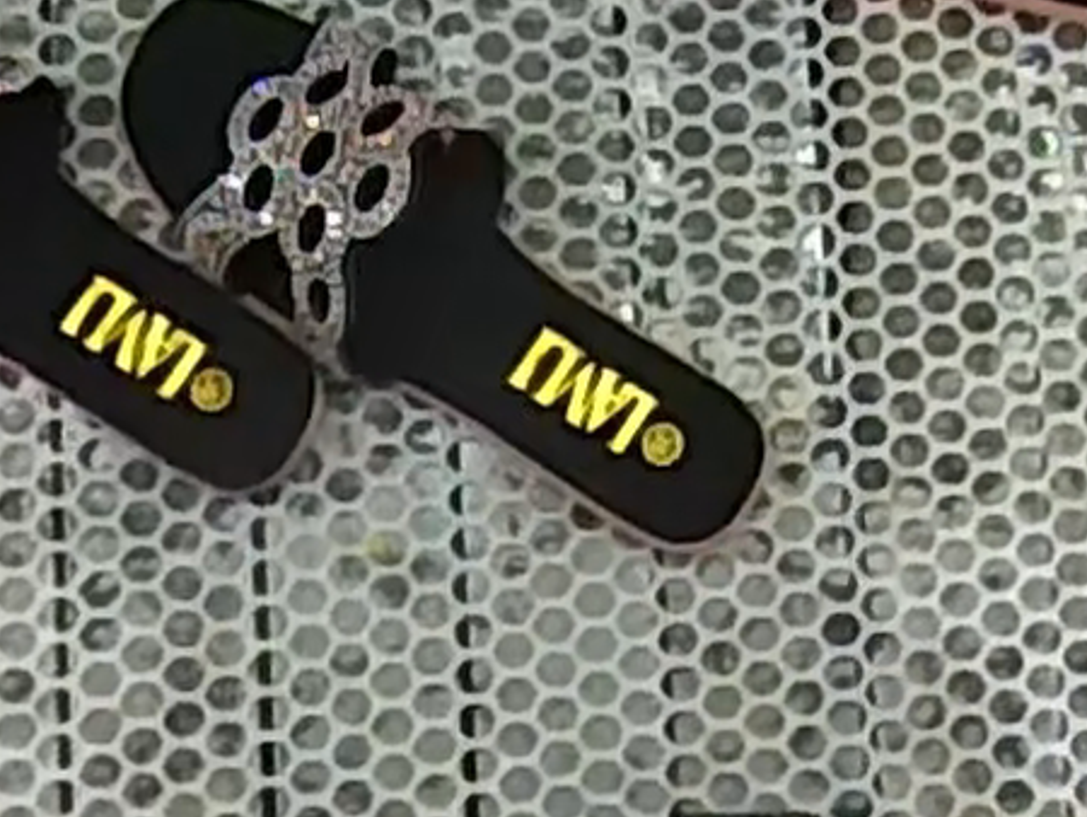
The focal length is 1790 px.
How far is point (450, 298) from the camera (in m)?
0.541
